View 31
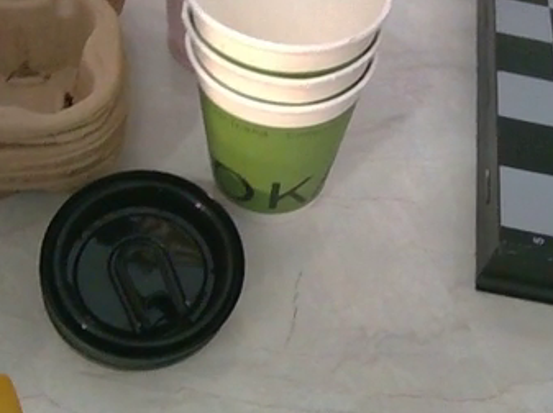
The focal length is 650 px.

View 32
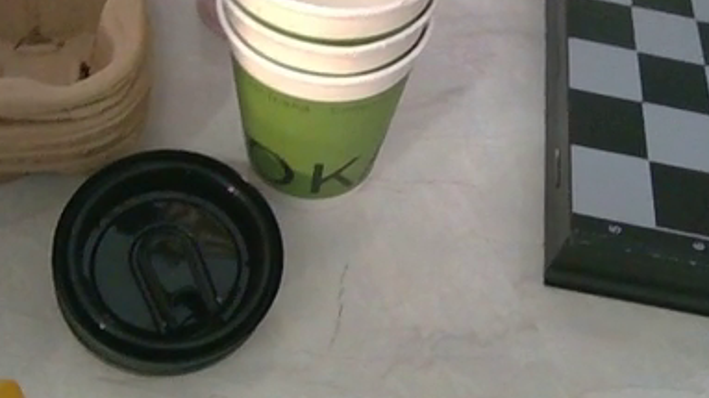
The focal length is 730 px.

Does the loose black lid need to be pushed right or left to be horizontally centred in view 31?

Right.

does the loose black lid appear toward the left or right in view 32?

Left.

